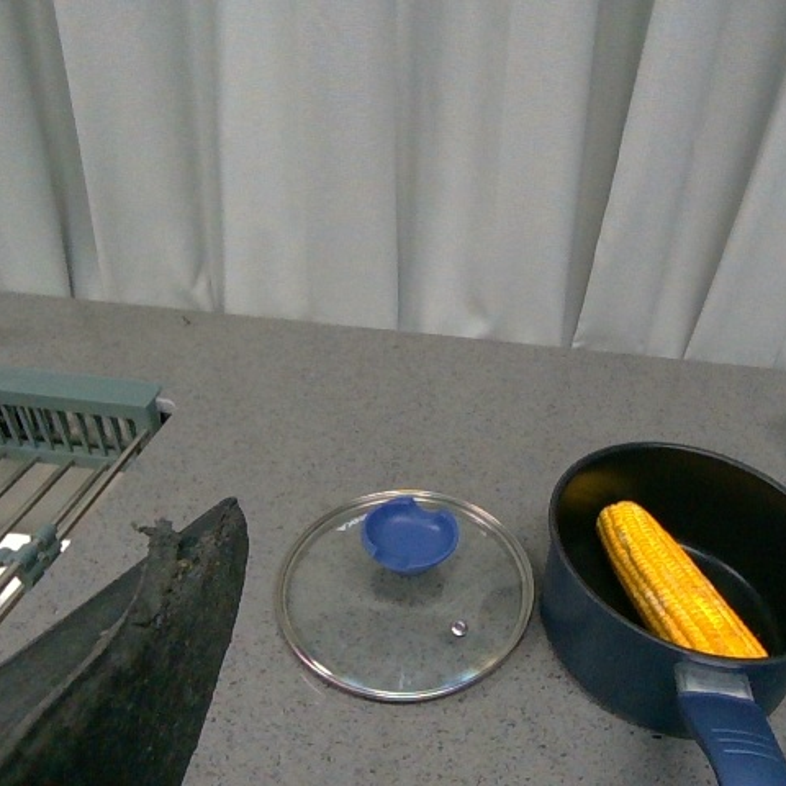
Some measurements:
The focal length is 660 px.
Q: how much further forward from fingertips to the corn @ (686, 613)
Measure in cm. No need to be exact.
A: ~17 centimeters.
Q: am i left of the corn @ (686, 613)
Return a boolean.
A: True
